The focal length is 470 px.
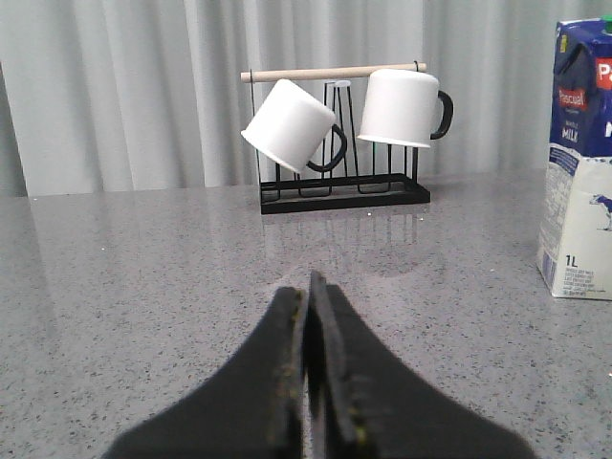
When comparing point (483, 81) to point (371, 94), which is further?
point (483, 81)

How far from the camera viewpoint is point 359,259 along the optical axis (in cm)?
45.1

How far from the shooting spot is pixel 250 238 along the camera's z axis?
0.526m

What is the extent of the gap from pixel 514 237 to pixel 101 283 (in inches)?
16.13

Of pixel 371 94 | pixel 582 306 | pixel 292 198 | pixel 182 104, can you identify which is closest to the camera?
pixel 582 306

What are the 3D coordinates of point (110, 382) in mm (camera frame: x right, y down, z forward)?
(-119, 106, 287)

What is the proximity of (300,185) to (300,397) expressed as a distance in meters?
0.657

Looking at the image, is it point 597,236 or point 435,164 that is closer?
point 597,236

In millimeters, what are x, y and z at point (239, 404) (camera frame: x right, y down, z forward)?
(-9, 26, 62)

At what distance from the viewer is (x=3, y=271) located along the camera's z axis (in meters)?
0.469

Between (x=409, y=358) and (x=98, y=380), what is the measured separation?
0.193 m

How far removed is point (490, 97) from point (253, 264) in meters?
0.523

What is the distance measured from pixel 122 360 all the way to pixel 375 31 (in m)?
0.615

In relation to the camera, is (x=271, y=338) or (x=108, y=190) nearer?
(x=271, y=338)

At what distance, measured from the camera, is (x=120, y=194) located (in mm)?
762

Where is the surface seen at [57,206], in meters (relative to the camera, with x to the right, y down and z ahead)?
(-0.375, -0.003, 0.712)

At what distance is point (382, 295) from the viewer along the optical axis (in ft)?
1.245

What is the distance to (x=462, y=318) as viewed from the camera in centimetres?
33.9

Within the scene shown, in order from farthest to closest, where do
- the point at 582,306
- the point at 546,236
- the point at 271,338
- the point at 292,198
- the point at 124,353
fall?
the point at 292,198, the point at 546,236, the point at 582,306, the point at 124,353, the point at 271,338

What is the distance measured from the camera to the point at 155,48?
0.725 m

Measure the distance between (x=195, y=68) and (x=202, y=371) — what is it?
1.789 ft

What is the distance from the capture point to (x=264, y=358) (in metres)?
0.076

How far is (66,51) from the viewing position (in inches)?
28.16
